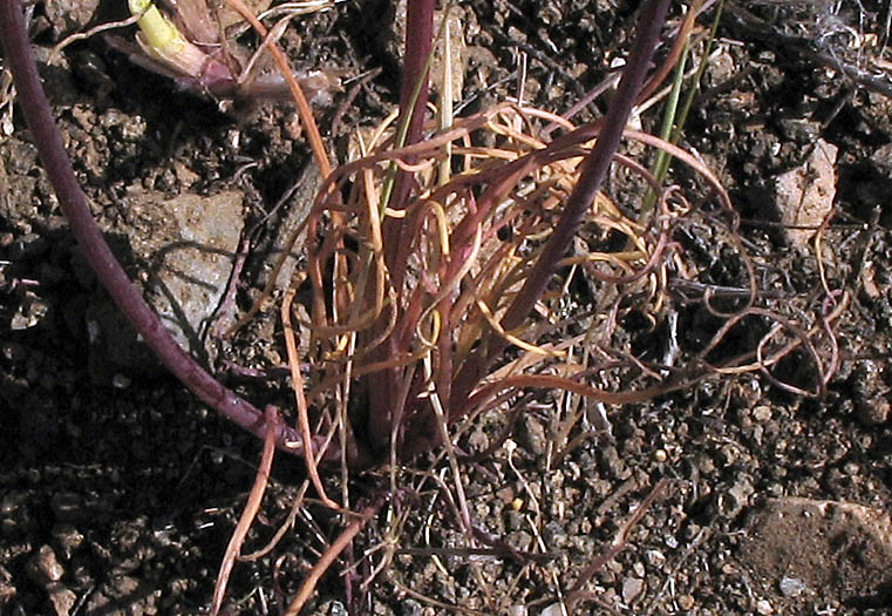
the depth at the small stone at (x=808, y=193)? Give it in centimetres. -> approx. 41.2 cm
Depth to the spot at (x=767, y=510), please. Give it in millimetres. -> approx. 382 mm
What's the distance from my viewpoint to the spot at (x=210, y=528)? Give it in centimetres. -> approx. 37.7 cm
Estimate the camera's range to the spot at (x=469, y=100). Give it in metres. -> approx. 0.415 m
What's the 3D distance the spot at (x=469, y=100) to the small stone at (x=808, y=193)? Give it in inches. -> approx. 3.0 in
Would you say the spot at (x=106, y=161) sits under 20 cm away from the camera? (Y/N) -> N
